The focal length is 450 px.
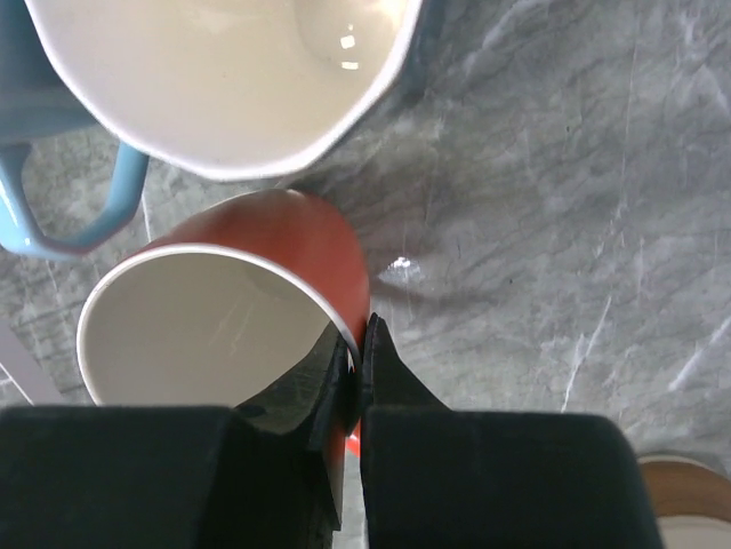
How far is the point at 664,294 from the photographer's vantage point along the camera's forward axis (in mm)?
194

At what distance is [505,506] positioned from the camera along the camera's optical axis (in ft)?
0.096

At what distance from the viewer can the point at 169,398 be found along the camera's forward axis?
151 mm

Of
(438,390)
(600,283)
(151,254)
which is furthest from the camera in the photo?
(438,390)

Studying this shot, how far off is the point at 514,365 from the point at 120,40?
20.4 cm

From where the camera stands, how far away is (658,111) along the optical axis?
0.167 metres

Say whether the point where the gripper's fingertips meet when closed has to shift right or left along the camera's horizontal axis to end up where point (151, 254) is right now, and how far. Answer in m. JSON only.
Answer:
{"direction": "left", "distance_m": 0.052}

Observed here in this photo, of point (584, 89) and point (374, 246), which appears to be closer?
point (584, 89)

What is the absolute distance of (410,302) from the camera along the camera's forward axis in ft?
0.732

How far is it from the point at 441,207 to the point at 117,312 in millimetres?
133

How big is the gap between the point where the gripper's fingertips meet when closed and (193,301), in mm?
65

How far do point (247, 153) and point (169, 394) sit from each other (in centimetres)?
9.9

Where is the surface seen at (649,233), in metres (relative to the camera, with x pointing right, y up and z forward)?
(0.114, 0.016, 0.185)

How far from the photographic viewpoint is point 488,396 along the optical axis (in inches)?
9.24

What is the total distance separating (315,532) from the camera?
75mm

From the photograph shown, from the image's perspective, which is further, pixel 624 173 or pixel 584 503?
pixel 624 173

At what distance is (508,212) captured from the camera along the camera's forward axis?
7.66 inches

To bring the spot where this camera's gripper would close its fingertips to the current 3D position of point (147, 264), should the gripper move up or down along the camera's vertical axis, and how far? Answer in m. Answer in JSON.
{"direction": "up", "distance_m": 0.021}

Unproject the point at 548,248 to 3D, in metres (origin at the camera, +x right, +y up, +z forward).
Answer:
(0.077, 0.010, 0.197)

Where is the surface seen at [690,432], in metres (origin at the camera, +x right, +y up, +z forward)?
(0.155, -0.079, 0.217)

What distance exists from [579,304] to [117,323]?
0.185 meters

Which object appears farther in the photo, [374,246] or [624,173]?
[374,246]

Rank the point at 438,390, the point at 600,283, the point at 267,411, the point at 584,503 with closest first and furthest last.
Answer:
the point at 584,503 → the point at 267,411 → the point at 600,283 → the point at 438,390

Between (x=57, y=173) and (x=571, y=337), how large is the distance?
0.917ft

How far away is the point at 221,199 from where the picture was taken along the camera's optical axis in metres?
0.224

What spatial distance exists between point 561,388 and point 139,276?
19.5 centimetres

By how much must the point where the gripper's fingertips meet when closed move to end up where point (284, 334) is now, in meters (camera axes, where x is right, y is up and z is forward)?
(-0.034, -0.008, 0.045)
